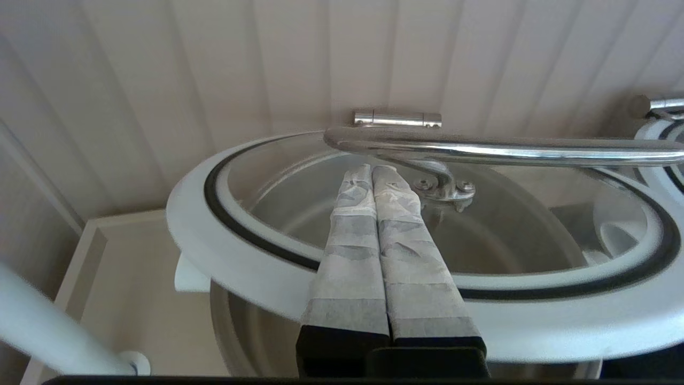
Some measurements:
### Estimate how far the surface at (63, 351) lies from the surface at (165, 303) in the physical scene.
0.129 metres.

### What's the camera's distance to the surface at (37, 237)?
0.416 metres.

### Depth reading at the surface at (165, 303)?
0.393 metres.

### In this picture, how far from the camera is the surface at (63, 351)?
0.265 metres.

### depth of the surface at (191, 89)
0.391 metres.

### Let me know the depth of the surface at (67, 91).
0.364 metres.

